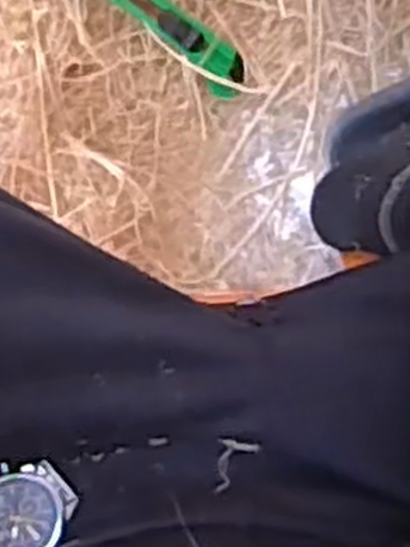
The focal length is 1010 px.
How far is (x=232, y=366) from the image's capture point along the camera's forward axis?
1.367ft

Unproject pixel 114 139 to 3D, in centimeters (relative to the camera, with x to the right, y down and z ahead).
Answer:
(-6.7, -9.8, 73.9)

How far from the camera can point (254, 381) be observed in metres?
0.418

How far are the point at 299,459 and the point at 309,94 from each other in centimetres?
38.5

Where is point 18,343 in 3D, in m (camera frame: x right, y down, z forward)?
(-0.070, 0.026, 0.382)

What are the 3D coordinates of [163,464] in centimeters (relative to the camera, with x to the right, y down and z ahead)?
(-1.8, 8.1, 43.5)

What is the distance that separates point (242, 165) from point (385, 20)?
14.9 centimetres

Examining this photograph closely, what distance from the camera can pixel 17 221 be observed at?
0.380 m

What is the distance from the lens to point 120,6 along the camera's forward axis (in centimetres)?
69.0

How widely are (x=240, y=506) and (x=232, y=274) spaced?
38.0cm

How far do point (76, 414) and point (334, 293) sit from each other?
132 mm

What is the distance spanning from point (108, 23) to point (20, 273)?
1.211 feet

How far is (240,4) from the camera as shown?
2.360ft

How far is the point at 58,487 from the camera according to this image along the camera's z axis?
1.405 feet

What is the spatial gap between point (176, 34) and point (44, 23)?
0.093 metres

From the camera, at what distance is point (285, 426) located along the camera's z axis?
0.422 metres

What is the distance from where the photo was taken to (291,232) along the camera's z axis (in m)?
0.775

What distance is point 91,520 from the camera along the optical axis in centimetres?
42.1
